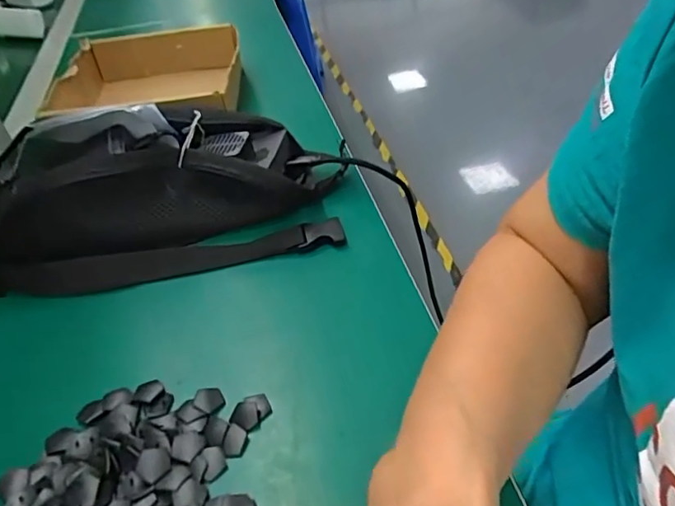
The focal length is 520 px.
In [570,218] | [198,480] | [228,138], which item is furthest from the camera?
[228,138]

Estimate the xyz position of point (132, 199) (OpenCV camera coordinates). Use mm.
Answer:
(-163, -43, 408)

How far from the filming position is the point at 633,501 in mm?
288

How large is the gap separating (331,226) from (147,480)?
0.758 ft

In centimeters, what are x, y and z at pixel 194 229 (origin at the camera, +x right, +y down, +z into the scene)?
(-12.0, -2.0, 43.1)

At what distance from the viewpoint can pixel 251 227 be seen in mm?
445

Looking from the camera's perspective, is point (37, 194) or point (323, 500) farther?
point (37, 194)

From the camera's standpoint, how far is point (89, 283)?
0.405m

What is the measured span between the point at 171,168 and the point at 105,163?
4.9 cm

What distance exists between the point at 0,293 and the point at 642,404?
453mm

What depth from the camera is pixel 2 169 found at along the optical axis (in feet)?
1.395

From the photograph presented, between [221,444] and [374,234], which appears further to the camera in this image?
[374,234]

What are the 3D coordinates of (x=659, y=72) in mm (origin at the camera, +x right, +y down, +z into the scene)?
(116, -65, 186)

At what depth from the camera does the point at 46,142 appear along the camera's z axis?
443mm

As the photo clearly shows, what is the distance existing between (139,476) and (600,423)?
277 millimetres

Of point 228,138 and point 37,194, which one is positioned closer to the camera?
point 37,194

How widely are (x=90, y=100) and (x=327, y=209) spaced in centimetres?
42.6

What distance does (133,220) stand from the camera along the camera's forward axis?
0.415m

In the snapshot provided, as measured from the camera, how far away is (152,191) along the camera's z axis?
0.412m

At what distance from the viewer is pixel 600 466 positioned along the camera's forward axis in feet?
1.014

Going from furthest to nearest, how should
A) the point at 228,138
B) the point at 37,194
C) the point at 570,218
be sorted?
the point at 228,138, the point at 37,194, the point at 570,218

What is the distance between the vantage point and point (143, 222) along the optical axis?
418 millimetres

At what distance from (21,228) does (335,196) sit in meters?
0.256
